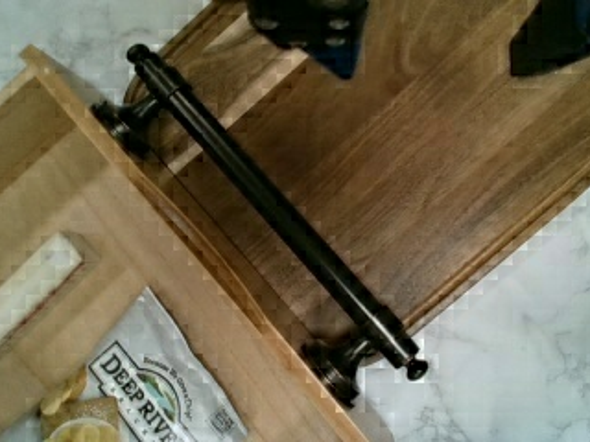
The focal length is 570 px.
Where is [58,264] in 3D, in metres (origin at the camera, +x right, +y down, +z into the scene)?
(-0.172, 0.031, 0.424)

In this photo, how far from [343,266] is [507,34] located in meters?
0.227

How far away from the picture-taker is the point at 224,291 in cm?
35.6

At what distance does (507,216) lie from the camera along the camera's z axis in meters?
0.426

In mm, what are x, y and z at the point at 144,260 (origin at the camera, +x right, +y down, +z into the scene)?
(-116, 31, 447)

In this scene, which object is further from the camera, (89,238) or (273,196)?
(89,238)

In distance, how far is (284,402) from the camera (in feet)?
1.389

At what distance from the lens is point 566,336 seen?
1.396 feet

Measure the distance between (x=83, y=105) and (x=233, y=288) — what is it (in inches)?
6.15

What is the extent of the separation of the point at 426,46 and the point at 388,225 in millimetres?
145

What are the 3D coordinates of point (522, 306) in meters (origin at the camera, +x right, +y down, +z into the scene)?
(0.175, 0.066, 0.432)

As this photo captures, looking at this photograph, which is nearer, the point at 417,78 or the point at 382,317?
the point at 382,317

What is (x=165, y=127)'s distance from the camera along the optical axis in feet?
1.505

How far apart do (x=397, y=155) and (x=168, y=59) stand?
205 millimetres

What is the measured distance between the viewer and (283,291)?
445 mm

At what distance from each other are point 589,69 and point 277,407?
13.63 inches

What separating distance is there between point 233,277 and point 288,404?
0.388 ft

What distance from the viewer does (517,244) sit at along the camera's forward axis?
42.5 centimetres

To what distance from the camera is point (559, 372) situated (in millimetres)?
425

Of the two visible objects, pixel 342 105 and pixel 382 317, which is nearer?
pixel 382 317

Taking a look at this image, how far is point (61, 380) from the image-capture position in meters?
0.446
